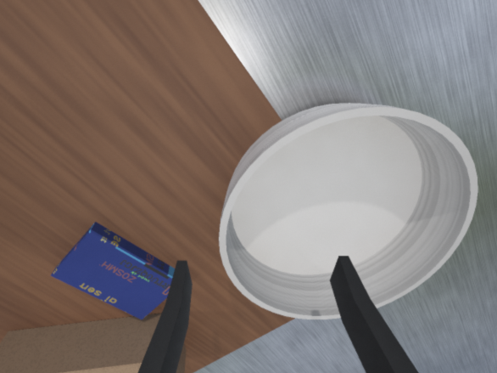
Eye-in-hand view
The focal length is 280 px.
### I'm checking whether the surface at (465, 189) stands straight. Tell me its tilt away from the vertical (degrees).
6°

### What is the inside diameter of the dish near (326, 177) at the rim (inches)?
5.1 inches

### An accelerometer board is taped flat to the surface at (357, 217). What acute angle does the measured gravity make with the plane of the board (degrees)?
90°

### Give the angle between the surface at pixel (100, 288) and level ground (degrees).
0°

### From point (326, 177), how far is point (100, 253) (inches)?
5.7 inches

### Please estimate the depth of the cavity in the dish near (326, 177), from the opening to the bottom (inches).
1.2 inches

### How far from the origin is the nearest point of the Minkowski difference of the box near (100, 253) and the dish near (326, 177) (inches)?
1.7 inches

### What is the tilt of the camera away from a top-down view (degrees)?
30°

